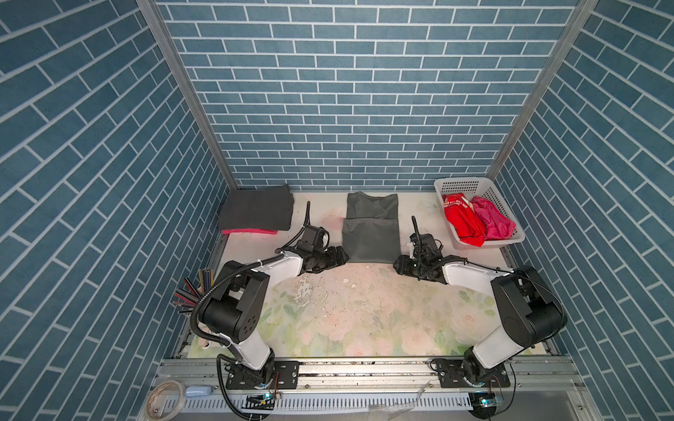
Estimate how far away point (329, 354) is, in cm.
79.4
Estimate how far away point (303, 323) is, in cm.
85.3
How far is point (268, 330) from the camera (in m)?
0.839
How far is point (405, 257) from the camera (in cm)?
86.1
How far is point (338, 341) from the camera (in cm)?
81.7
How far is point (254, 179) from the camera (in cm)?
122.4
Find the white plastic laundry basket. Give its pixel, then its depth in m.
(443, 187), 1.164 m
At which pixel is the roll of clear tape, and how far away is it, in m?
(181, 401), 0.698 m
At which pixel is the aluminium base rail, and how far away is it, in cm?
(316, 375), 76.5 cm
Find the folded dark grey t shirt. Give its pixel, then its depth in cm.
(273, 204), 112.8 cm
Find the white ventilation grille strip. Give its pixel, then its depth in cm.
(168, 403), 71.3 cm
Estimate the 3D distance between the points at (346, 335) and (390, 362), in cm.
15.4
